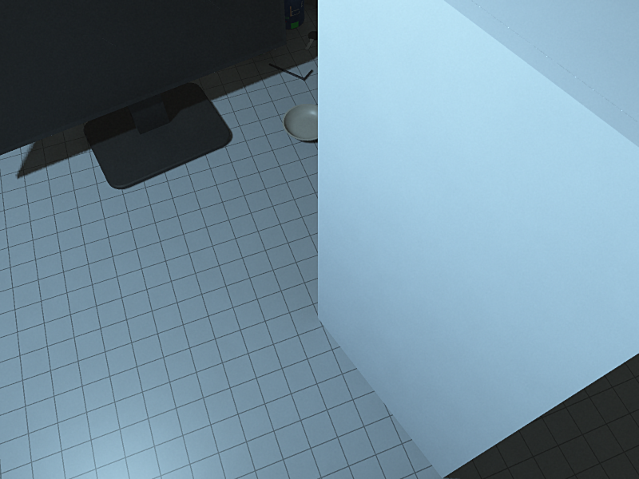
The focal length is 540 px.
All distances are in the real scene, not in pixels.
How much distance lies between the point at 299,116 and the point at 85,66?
355mm

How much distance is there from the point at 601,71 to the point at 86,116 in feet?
2.575

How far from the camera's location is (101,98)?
0.821 m

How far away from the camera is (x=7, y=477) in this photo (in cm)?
66.0

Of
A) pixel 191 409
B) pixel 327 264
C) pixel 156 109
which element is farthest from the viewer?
pixel 156 109

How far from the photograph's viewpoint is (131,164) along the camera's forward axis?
89.6 cm

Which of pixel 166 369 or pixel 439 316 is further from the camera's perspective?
pixel 166 369

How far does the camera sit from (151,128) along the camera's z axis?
3.052 ft

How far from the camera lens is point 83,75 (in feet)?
2.545

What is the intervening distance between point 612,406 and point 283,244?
502 millimetres

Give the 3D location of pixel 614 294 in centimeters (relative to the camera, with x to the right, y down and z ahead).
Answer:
(13.7, 2.5, 24.9)

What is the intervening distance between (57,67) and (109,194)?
0.212 metres

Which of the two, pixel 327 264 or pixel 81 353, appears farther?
pixel 81 353

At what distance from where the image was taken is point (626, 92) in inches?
8.44

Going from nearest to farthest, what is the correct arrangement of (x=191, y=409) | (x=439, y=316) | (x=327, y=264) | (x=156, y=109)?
(x=439, y=316) → (x=327, y=264) → (x=191, y=409) → (x=156, y=109)

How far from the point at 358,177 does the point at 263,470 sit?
0.429m

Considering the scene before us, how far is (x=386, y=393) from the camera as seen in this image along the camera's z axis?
0.671 m

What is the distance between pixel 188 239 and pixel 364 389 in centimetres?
35.0

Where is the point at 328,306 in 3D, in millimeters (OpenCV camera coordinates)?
(12, 85, 685)

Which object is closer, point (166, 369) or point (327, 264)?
point (327, 264)

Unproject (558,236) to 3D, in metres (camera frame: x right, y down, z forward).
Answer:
(0.116, -0.001, 0.260)

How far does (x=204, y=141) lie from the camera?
0.921m

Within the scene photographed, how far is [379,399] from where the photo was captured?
0.710 metres
